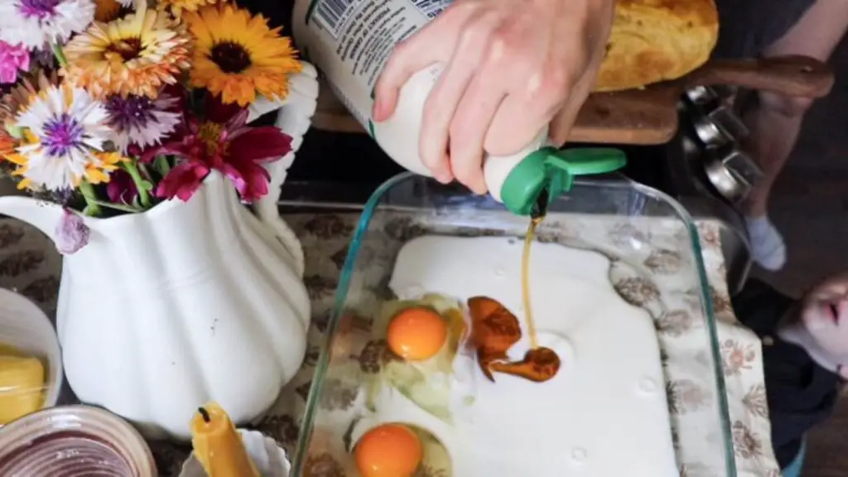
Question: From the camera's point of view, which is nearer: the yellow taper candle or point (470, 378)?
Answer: yellow taper candle

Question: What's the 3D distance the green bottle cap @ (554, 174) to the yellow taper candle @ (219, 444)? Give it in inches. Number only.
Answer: 9.7

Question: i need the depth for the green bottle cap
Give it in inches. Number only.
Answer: 30.5

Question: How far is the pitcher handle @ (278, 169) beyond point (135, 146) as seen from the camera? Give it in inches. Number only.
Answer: 4.9

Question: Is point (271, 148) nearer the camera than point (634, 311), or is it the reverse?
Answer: point (271, 148)

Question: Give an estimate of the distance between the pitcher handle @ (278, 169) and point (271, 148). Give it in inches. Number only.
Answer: 2.9

